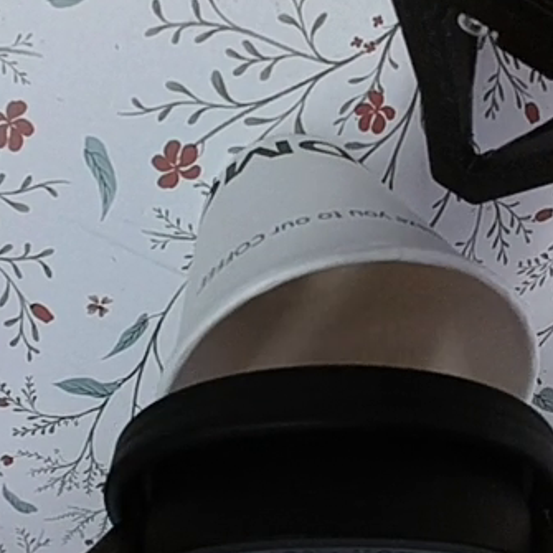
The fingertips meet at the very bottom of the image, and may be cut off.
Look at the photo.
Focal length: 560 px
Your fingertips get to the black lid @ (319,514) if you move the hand 0.3 cm left, 2.7 cm up and 1.3 cm back.
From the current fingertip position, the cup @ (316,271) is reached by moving 0.4 cm left, 3.9 cm up and 3.7 cm forward.
